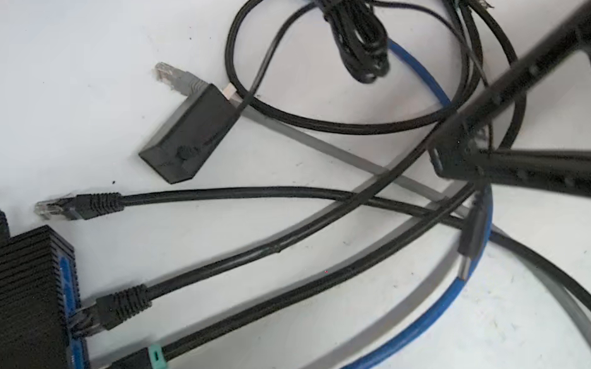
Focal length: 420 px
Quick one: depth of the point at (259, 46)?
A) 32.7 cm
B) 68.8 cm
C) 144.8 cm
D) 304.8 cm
A
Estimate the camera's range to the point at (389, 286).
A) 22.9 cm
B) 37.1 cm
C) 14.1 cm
A
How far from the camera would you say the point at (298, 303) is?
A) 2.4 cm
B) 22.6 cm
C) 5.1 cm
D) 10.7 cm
B
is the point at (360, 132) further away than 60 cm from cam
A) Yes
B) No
B
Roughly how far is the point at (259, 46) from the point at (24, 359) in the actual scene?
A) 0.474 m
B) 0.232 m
B
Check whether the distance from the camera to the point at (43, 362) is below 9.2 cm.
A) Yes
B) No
B
